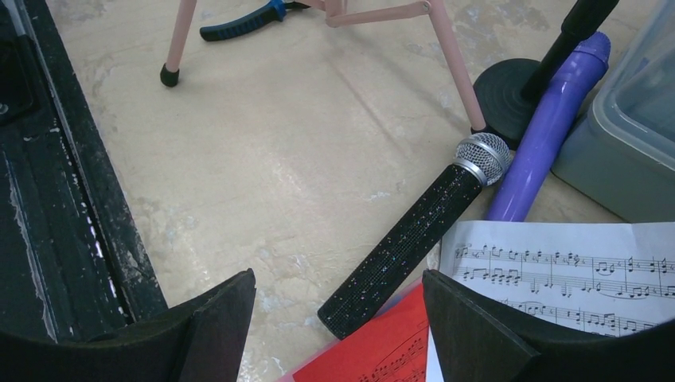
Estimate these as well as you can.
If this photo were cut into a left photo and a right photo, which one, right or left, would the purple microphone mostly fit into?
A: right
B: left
A
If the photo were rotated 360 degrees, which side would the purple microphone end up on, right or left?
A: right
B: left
A
